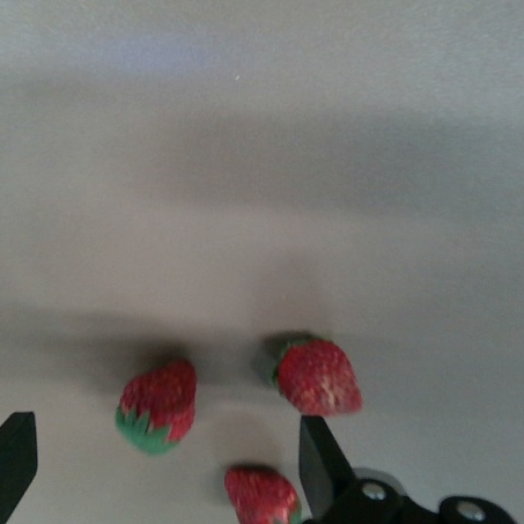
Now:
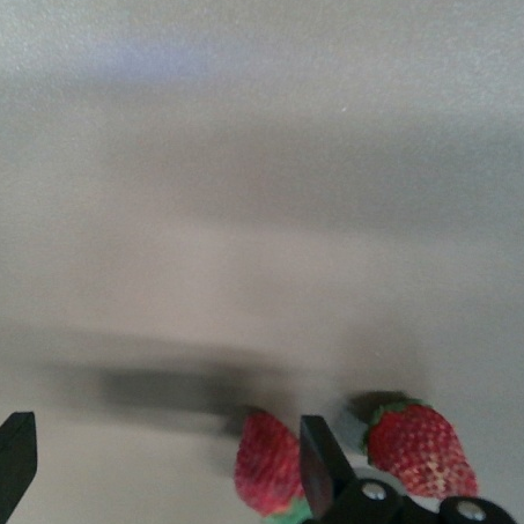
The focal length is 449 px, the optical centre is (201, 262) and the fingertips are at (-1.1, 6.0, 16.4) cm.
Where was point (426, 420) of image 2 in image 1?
[322, 350]
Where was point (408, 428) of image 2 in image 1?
[308, 357]
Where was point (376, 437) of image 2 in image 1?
[283, 368]
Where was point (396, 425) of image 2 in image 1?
[298, 355]
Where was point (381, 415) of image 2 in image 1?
[287, 350]
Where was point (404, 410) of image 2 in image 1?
[306, 343]
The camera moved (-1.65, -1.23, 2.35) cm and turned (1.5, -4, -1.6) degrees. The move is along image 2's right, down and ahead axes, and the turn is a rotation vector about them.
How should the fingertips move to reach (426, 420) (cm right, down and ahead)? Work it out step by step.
Same point in image 1: (322, 350)
Lens distortion: small
Corrected for the turn = (322, 350) rotated by (-1.5, 4, 1.6) degrees = (354, 368)
Parallax in x = 354 - 426 = -72 px
Pixels from centre = 354 - 201 = 153 px
Depth = (focal length * move right - pixels from centre * move ahead) / parallax = (449 * (-1.65) - 153 * 2.35) / (-72) = (-740.85 - 359.55) / (-72) = -1100.4 / (-72) = 15.3 cm
Right of the camera = (x - centre x) * depth / focal length = (426 - 201) * 15.3 / 449 = 7.7 cm
Down from the camera = (y - centre y) * depth / focal length = (420 - 262) * 15.3 / 449 = 5.4 cm
Offset = (right, down, depth) - fingertips = (7.7, 5.4, 15.3) - (-1.1, 6.0, 16.4) = (8.8, -0.6, -1.1) cm
Between the fingers? no
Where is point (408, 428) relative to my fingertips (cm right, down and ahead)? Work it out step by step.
Same point in image 1: (308, 357)
Lens distortion: small
Corrected for the turn = (308, 357) rotated by (-1.5, 4, 1.6) degrees = (340, 375)
Parallax in x = 340 - 408 = -68 px
Pixels from centre = 340 - 201 = 139 px
Depth = (focal length * move right - pixels from centre * move ahead) / parallax = (449 * (-1.65) - 139 * 2.35) / (-68) = (-740.85 - 326.65) / (-68) = -1067.5 / (-68) = 15.7 cm
Right of the camera = (x - centre x) * depth / focal length = (408 - 201) * 15.7 / 449 = 7.2 cm
Down from the camera = (y - centre y) * depth / focal length = (428 - 262) * 15.7 / 449 = 5.8 cm
Offset = (right, down, depth) - fingertips = (7.2, 5.8, 15.7) - (-1.1, 6.0, 16.4) = (8.3, -0.2, -0.7) cm
Between the fingers? no
